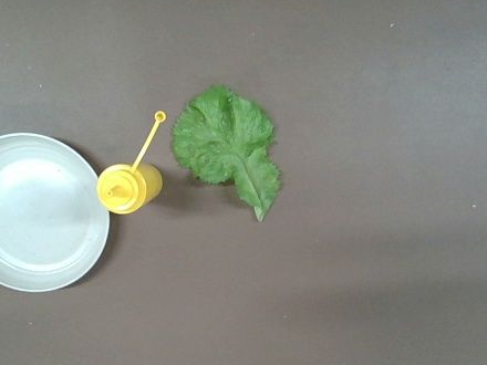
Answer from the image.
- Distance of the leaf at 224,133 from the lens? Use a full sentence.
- The range from the camera to the leaf at 224,133 is 51.8 centimetres.
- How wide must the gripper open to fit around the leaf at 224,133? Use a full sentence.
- The leaf at 224,133 has a width of 14.0 centimetres.
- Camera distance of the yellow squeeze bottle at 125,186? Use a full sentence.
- The yellow squeeze bottle at 125,186 lies at roughly 40.1 centimetres from the camera.
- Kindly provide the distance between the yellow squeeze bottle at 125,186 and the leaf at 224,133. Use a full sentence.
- Going straight from the yellow squeeze bottle at 125,186 to the leaf at 224,133 covers 16.9 centimetres.
